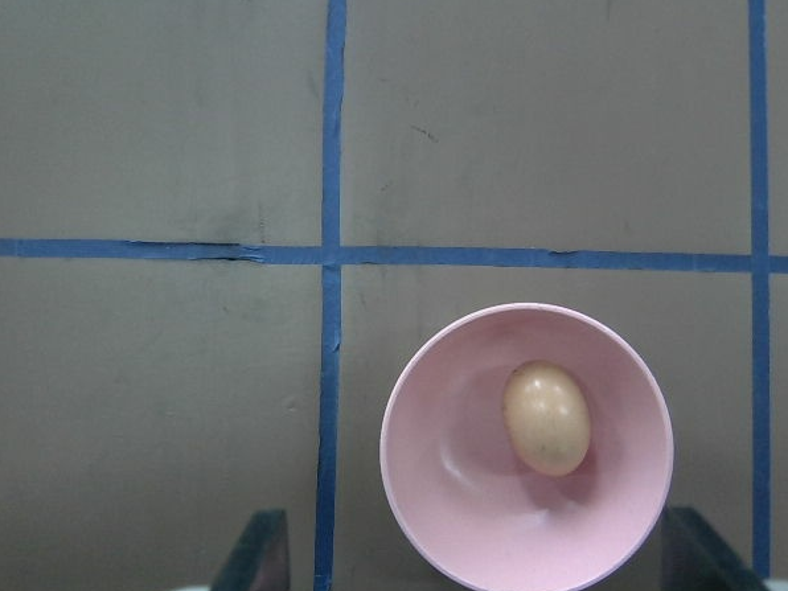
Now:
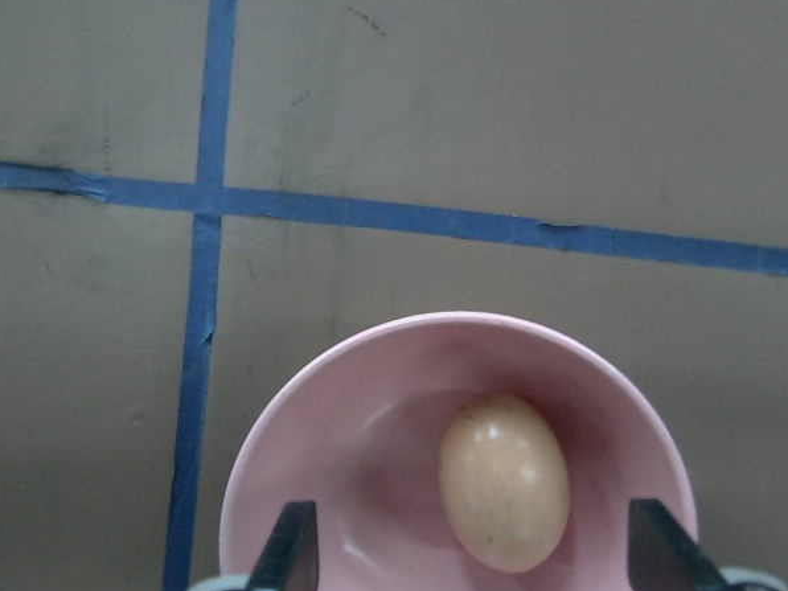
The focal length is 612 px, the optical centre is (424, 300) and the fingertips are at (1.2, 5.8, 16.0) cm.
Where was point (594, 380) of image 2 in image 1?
[598, 339]
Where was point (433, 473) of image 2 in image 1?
[499, 417]
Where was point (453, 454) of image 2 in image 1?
[513, 399]
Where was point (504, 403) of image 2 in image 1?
[542, 365]
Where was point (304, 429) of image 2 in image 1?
[419, 394]
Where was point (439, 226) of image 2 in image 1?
[484, 259]
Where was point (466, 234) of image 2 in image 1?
[502, 263]
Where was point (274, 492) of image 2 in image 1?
[405, 437]
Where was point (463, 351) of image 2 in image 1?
[511, 334]
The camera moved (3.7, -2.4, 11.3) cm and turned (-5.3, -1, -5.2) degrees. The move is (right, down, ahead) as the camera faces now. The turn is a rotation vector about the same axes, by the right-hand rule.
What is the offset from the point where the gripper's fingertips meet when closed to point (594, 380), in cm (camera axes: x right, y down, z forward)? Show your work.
Same point in image 1: (598, 339)
Lens distortion: small
Without the rotation = (598, 339) rotated by (5.3, 1, 5.2) degrees = (607, 299)
Parallax in y = 299 − 380 = -81 px
Pixels from centre = 299 − 300 = -1 px
Depth = (focal length × move down − pixels from centre × move ahead) / parallax = (612 × (-2.4) − (-1) × 11.3) / (-81) = (-1468.8 − (-11.3)) / (-81) = -1457.5 / (-81) = 18.0 cm
Right of the camera = (x − centre x) × depth / focal length = (594 − 424) × 18.0 / 612 = 5.0 cm
Down from the camera = (y − centre y) × depth / focal length = (380 − 300) × 18.0 / 612 = 2.4 cm
Offset = (right, down, depth) − fingertips = (5.0, 2.4, 18.0) − (1.2, 5.8, 16.0) = (3.8, -3.4, 2.0) cm
Is that point where the fingertips would close? no
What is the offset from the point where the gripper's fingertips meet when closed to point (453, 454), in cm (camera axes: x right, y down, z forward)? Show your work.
Same point in image 1: (513, 399)
Lens distortion: small
Without the rotation = (513, 399) rotated by (5.3, 1, 5.2) degrees = (516, 350)
Parallax in y = 350 − 454 = -104 px
Pixels from centre = 350 − 300 = 50 px
Depth = (focal length × move down − pixels from centre × move ahead) / parallax = (612 × (-2.4) − 50 × 11.3) / (-104) = (-1468.8 − 565) / (-104) = -2033.8 / (-104) = 19.6 cm
Right of the camera = (x − centre x) × depth / focal length = (453 − 424) × 19.6 / 612 = 0.9 cm
Down from the camera = (y − centre y) × depth / focal length = (454 − 300) × 19.6 / 612 = 4.9 cm
Offset = (right, down, depth) − fingertips = (0.9, 4.9, 19.6) − (1.2, 5.8, 16.0) = (-0.3, -0.9, 3.6) cm
Is that point where the fingertips would close? no
